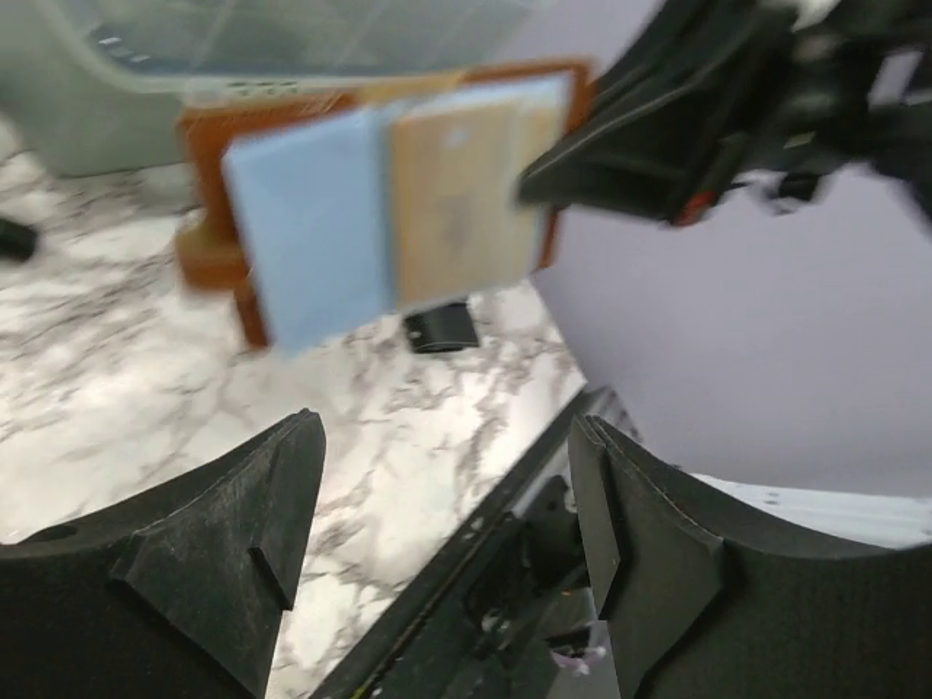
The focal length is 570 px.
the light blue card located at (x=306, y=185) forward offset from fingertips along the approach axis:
3.3 inches
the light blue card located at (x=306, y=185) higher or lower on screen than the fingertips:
Higher
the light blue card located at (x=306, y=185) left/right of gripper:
Left
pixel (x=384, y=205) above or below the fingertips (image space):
Above
